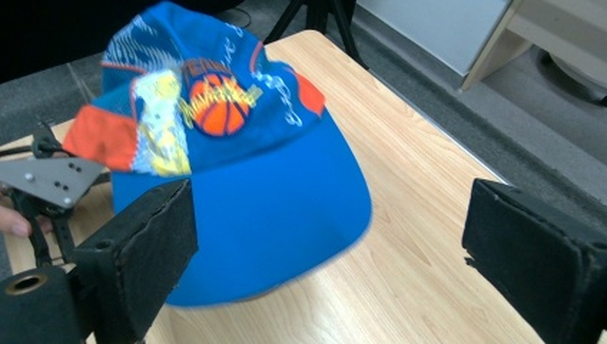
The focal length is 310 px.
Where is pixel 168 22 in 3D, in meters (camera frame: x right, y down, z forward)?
(-0.085, -0.096, 0.197)

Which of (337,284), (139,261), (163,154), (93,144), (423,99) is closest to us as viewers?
(139,261)

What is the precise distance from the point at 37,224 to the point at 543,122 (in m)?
1.77

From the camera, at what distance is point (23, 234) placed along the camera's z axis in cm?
29.9

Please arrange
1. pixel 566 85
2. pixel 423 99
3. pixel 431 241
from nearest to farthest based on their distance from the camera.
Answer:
pixel 431 241
pixel 423 99
pixel 566 85

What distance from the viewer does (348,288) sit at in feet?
1.20

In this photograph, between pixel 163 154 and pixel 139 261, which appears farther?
pixel 163 154

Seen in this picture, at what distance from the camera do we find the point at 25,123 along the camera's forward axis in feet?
4.08

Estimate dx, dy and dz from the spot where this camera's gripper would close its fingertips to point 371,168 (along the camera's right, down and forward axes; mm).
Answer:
(95, -15, 354)

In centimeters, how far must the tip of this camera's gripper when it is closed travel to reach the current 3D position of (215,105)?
8.6

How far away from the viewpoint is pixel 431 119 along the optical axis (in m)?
1.36

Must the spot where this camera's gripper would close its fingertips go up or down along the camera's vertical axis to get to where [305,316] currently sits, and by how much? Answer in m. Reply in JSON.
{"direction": "down", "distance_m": 0.153}

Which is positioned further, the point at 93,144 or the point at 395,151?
the point at 395,151

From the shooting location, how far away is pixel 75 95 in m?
1.34

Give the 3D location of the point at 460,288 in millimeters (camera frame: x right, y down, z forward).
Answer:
(192, 141, 375)

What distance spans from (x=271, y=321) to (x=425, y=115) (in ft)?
4.12

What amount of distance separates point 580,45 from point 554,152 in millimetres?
448

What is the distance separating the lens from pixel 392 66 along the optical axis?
1560 mm

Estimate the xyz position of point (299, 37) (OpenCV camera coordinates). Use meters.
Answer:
(-0.005, -0.277, 0.636)

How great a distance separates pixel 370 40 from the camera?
1670 mm

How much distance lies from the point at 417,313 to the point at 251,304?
0.19 metres

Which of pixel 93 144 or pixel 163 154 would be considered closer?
pixel 163 154

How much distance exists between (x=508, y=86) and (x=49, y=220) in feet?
6.01

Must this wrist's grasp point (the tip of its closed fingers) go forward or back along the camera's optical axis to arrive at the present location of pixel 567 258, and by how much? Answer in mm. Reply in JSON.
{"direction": "back", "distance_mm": 53}

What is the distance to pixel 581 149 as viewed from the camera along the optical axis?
132.9cm

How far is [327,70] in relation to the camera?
1.918ft

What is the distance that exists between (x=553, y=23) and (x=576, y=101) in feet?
2.08
